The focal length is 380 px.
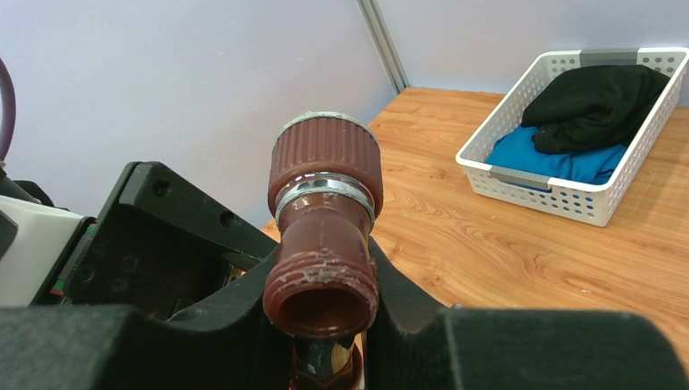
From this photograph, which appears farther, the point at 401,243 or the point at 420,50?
the point at 420,50

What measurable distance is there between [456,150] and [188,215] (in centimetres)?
62.8

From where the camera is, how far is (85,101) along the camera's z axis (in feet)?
1.999

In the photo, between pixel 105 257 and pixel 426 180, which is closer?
pixel 105 257

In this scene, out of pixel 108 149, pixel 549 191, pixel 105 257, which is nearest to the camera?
pixel 105 257

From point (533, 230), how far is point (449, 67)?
18.64 inches

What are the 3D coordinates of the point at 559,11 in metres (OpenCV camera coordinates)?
(0.348, -0.297, 0.610)

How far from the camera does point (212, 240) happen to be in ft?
0.560

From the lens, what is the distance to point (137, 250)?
0.162 metres

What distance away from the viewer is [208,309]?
0.254 feet

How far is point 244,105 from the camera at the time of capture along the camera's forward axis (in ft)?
2.522

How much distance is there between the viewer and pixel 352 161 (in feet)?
0.369

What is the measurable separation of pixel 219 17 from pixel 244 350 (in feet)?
2.495

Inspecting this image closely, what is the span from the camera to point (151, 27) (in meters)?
0.640

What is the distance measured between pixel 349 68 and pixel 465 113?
296 mm

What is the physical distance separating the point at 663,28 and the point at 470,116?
1.053 feet

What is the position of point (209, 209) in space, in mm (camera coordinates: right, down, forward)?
(-61, 7, 174)

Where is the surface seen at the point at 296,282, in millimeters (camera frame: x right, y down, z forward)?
(-10, 18, 79)

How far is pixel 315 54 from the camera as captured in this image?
83.7cm

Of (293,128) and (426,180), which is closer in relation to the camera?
(293,128)

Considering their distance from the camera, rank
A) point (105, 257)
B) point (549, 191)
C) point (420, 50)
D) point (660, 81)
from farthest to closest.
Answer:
point (420, 50) > point (660, 81) > point (549, 191) > point (105, 257)

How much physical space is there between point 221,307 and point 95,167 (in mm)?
689

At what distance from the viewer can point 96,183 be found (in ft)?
2.130
